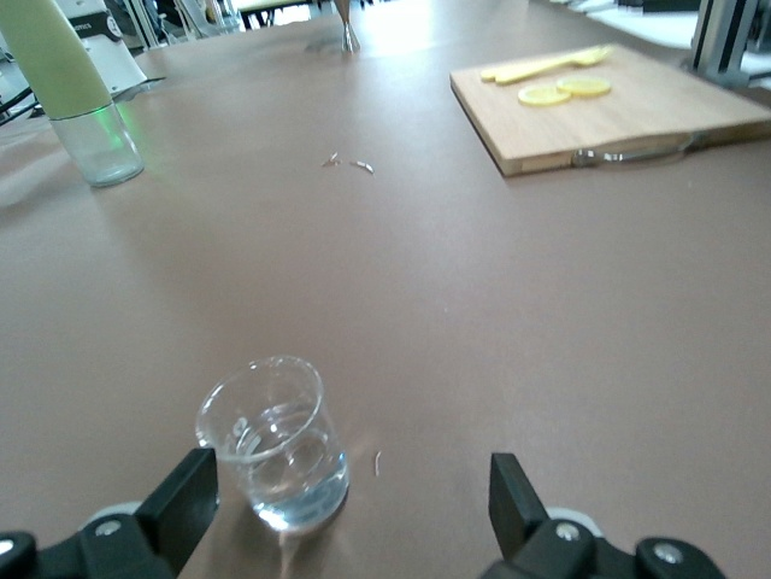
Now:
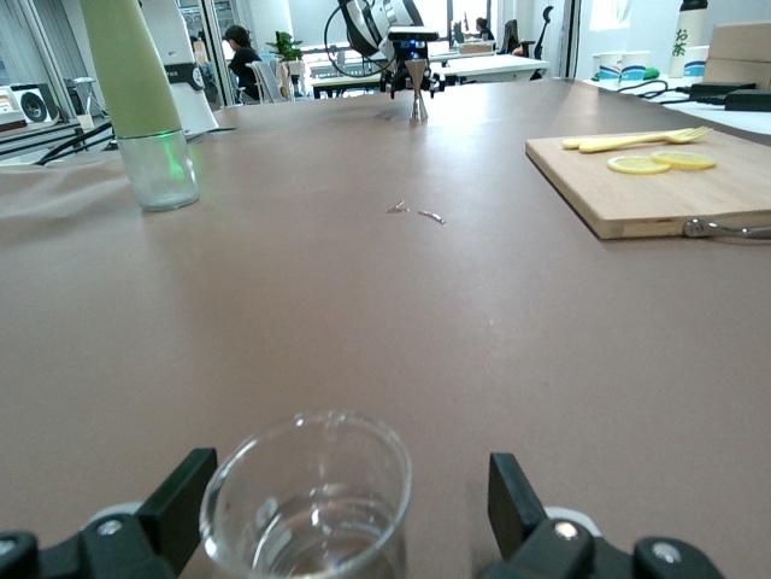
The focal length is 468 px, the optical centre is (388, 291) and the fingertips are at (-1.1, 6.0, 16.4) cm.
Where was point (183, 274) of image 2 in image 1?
[144, 250]
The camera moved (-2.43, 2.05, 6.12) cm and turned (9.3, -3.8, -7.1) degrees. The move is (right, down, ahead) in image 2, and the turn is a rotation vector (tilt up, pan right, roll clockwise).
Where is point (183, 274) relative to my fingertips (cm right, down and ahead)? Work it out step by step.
In image 1: (144, 250)
Lens distortion: small
Corrected for the turn = (144, 250) rotated by (-9.3, 3.8, 7.1) degrees = (185, 299)
Parallax in y = 299 - 274 = 25 px
Pixels from centre = 299 - 291 = 8 px
Depth = (focal length × move down - pixels from centre × move ahead) / parallax = (468 × 2.05 - 8 × 6.12) / 25 = (959.4 - 48.96) / 25 = 910.44 / 25 = 36.4 cm
Right of the camera = (x - centre x) × depth / focal length = (183 - 388) × 36.4 / 468 = -15.9 cm
Down from the camera = (y - centre y) × depth / focal length = (274 - 291) × 36.4 / 468 = -1.3 cm
Offset = (right, down, depth) - fingertips = (-15.9, -1.3, 36.4) - (-1.1, 6.0, 16.4) = (-14.8, -7.3, 20.0) cm
Would closing now pinch that exact spot? no
